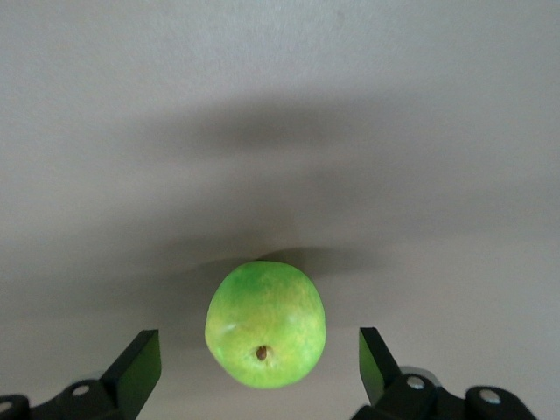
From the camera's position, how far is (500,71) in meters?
0.206

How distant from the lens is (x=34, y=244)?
0.253 meters

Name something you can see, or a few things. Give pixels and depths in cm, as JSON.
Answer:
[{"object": "apple", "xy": [265, 323], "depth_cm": 20.8}]

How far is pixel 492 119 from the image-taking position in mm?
218

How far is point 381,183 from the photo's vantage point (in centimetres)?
23.5

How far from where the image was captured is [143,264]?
261 mm

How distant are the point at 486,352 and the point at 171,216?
0.294 metres

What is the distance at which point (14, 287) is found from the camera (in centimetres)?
26.9

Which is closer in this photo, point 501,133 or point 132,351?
point 132,351

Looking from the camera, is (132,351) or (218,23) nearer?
(132,351)

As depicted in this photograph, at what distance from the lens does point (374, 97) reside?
212 millimetres

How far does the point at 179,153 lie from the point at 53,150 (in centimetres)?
8.5

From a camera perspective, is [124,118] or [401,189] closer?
[124,118]

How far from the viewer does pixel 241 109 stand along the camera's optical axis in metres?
0.215

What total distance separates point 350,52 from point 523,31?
102mm

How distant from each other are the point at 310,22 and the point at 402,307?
22.3 centimetres

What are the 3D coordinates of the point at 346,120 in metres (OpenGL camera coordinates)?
(0.041, 0.059, -0.218)

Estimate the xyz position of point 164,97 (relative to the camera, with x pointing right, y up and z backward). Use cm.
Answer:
(-7.4, 7.2, -21.2)
